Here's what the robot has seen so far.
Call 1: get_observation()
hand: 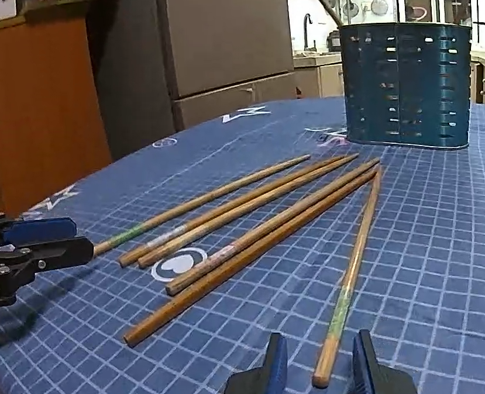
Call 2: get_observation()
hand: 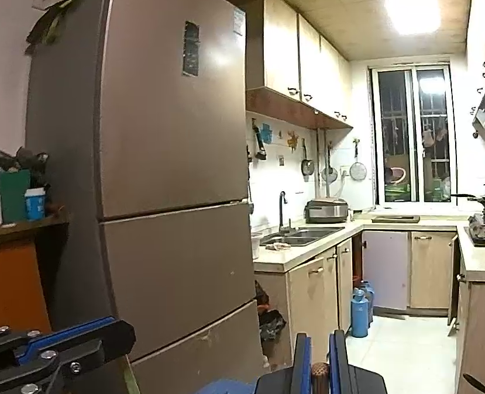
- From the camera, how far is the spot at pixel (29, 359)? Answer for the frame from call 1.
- approx. 15.6 cm
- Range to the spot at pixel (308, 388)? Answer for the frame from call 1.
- approx. 11.6 cm
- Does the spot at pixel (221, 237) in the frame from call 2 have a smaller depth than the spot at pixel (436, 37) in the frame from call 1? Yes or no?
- no
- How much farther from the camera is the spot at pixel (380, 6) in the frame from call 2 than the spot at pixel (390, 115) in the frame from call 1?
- 168.0 cm
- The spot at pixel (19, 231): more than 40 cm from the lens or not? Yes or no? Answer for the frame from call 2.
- yes
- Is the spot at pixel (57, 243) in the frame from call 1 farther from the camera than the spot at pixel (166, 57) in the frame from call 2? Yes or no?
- no
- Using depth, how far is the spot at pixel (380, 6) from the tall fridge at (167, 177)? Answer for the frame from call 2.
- approx. 197.2 cm
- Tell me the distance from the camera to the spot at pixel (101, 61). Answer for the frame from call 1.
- approx. 105.9 cm
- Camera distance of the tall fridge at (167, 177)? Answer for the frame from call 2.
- approx. 93.3 cm
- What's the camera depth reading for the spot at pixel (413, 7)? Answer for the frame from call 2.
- approx. 198.7 cm
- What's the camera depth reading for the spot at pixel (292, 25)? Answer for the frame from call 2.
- approx. 211.1 cm
